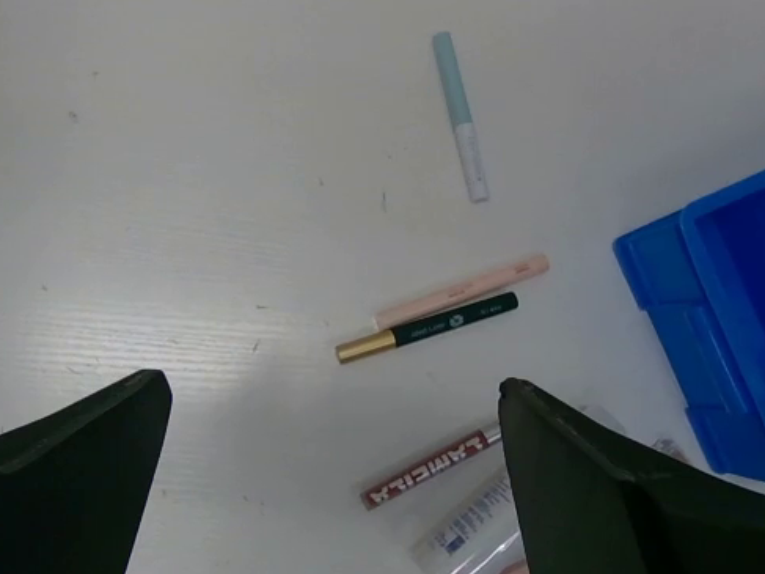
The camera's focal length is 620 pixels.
teleop check: sideways distance from claw to the pencils at (442,318) (cm)? Count right as positive.
Answer: 6.3
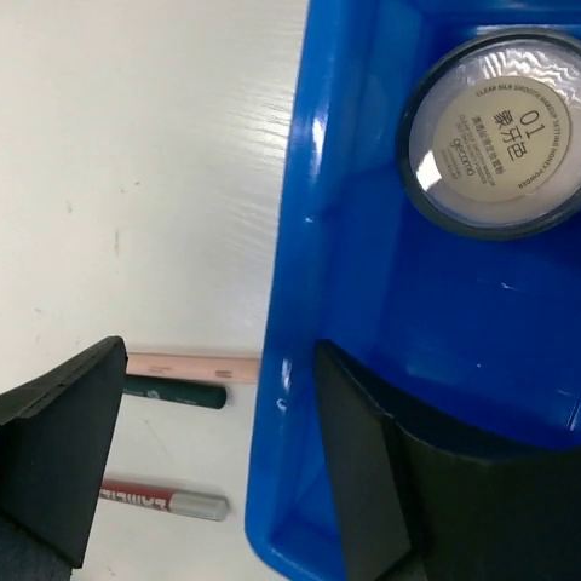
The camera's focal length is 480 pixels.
teleop check: sideways distance from claw to the round compact at (510,127) (cm)? Positive means right.
Answer: 8.7
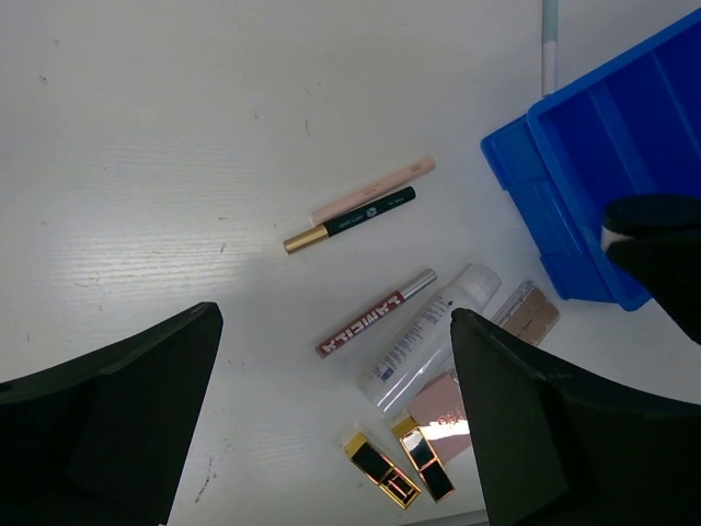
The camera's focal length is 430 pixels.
teleop check: sideways distance from claw to the tube (cm)? Use signs: + is right.
Answer: 7.7
